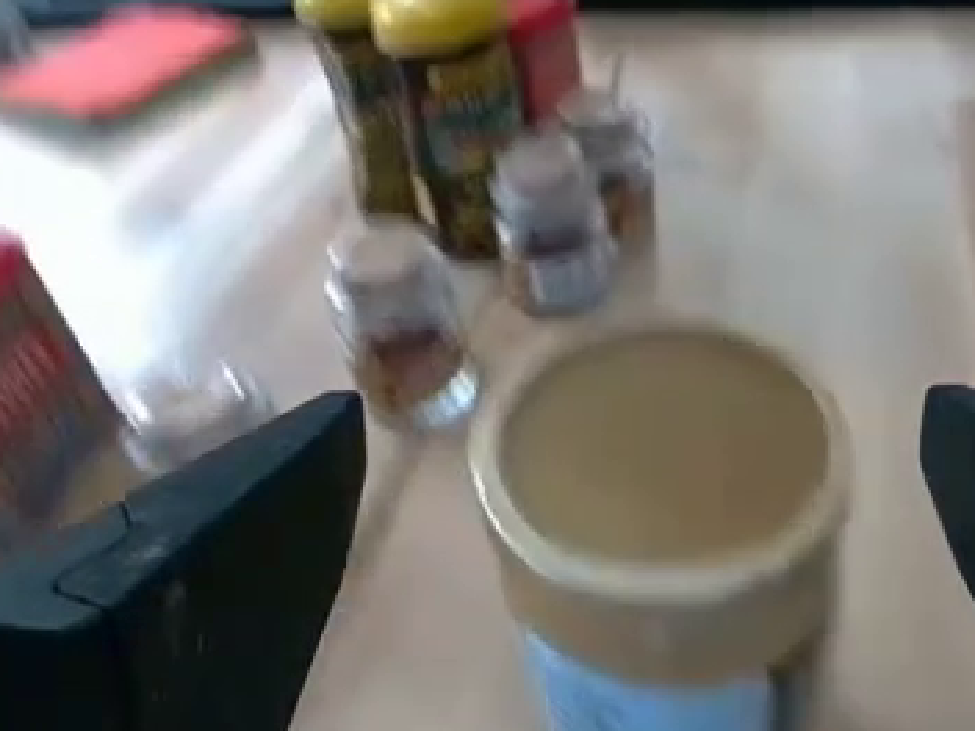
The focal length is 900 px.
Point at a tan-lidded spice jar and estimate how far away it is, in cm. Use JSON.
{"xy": [663, 474], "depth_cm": 13.6}
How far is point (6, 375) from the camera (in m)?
0.270
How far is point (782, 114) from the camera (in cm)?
44.0
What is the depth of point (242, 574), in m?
0.075
